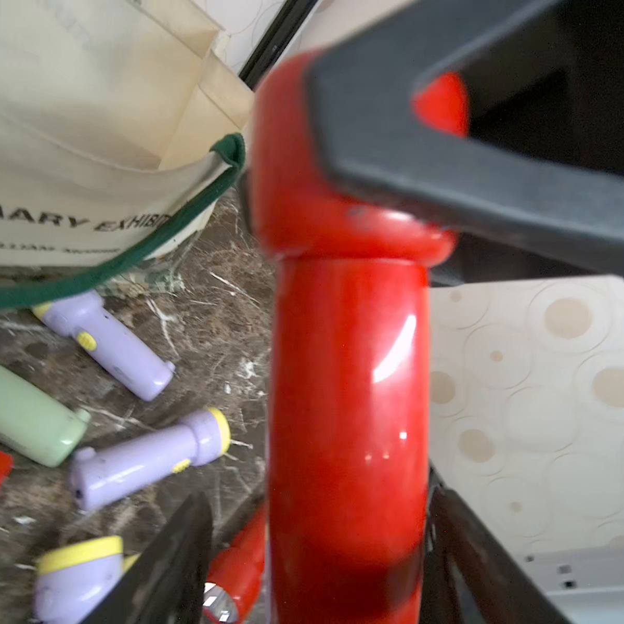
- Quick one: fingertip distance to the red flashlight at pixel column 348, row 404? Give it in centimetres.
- The distance separating the red flashlight at pixel column 348, row 404 from the fingertips is 5 cm.
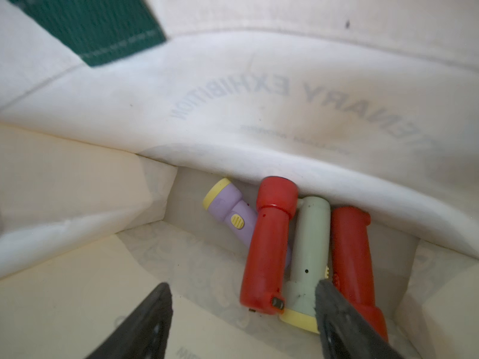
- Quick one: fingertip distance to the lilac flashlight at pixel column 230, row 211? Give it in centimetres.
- The distance separating the lilac flashlight at pixel column 230, row 211 from the fingertips is 14 cm.
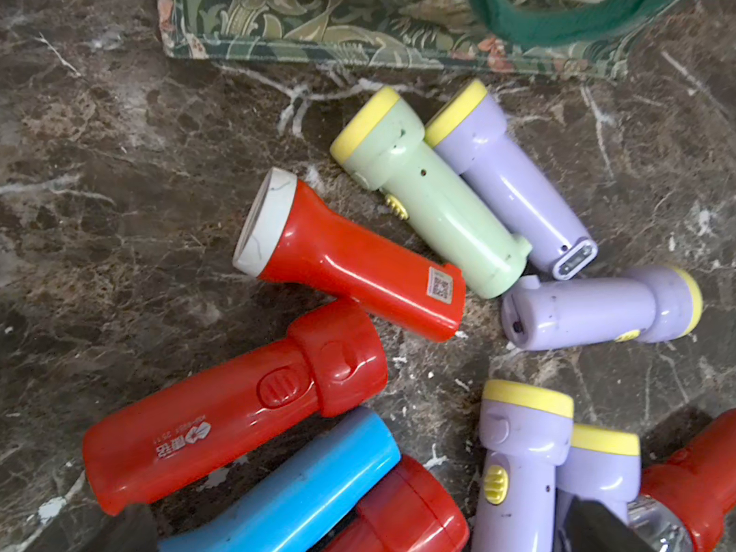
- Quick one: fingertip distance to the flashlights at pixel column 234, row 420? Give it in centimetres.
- The distance separating the flashlights at pixel column 234, row 420 from the fingertips is 10 cm.
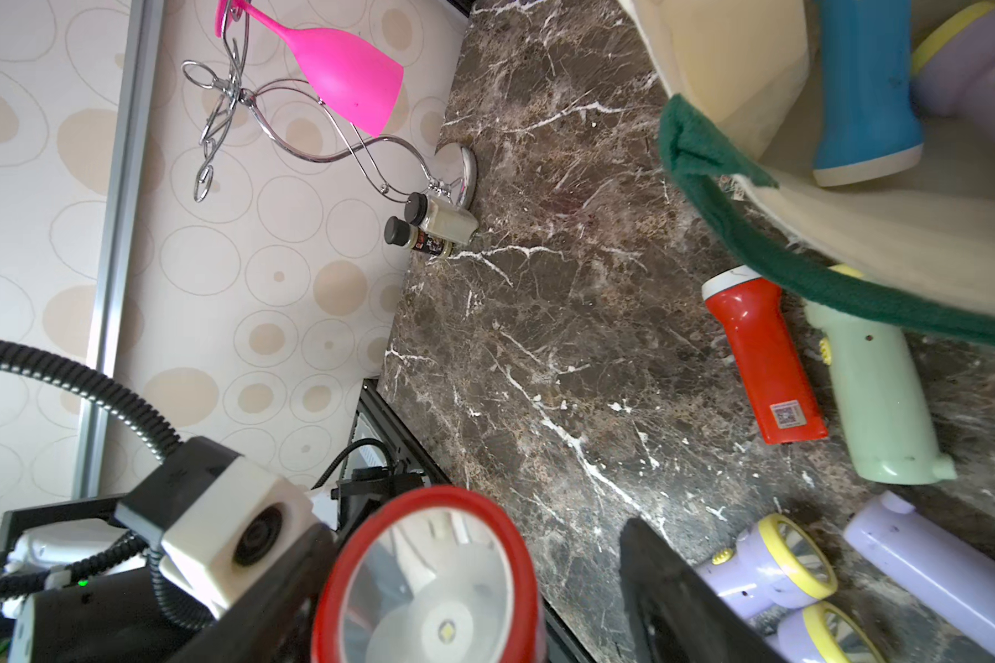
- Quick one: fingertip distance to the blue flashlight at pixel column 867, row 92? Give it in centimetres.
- The distance separating the blue flashlight at pixel column 867, row 92 from the fingertips is 31 cm.
